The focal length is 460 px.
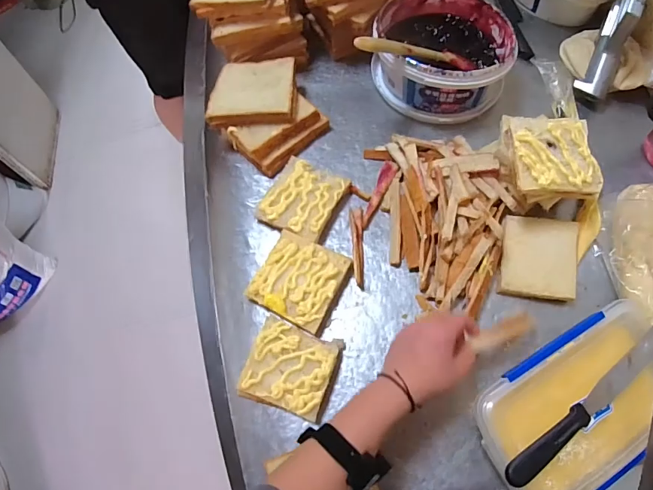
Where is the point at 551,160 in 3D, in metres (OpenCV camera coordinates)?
(0.273, -0.116, 0.526)

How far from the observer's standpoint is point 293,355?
0.554 meters

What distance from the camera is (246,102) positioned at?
63.6cm

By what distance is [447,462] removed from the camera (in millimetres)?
516

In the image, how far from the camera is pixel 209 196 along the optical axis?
2.137 feet

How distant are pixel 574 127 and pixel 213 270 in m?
0.514

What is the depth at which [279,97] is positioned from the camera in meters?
0.630

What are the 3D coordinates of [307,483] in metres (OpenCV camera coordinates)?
(-0.021, 0.203, 0.362)

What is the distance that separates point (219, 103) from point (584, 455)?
66.0 centimetres

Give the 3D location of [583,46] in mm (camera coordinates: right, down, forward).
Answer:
(451, -397, 715)

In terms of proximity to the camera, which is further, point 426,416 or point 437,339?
point 426,416

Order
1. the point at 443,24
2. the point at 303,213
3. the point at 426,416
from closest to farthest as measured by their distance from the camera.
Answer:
the point at 426,416 → the point at 303,213 → the point at 443,24

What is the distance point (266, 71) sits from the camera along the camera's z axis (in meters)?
0.663

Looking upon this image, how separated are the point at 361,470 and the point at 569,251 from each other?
39.4 centimetres

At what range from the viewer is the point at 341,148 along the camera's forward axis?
2.223 ft

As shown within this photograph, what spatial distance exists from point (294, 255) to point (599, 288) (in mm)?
424

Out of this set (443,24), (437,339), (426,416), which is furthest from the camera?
(443,24)

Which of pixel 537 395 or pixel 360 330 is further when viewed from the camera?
pixel 360 330

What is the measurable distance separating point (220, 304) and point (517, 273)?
389 millimetres

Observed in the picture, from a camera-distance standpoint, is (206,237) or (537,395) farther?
(206,237)

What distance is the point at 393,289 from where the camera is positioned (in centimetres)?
60.0

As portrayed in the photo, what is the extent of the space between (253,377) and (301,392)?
0.061m

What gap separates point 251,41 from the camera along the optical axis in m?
0.655
